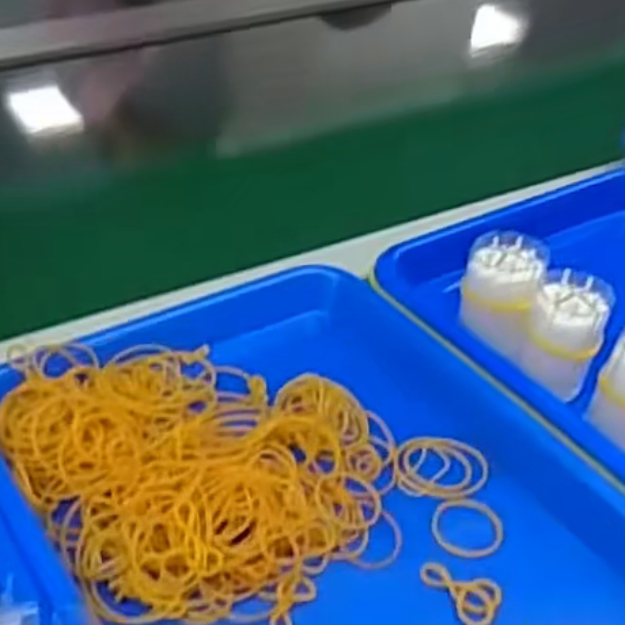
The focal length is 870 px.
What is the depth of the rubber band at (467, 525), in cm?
41.5
